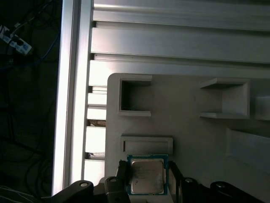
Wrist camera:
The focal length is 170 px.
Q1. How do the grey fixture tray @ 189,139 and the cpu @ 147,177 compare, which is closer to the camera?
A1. Should be the cpu.

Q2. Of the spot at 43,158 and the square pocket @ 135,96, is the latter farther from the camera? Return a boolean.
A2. False

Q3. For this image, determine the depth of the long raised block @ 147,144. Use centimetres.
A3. Depth: 18.5 centimetres.

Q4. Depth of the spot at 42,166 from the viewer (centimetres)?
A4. The depth is 104.5 centimetres.

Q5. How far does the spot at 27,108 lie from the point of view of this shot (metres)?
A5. It's 1.042 metres away.

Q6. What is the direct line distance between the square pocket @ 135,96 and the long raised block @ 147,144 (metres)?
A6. Around 0.056 metres, point to point.

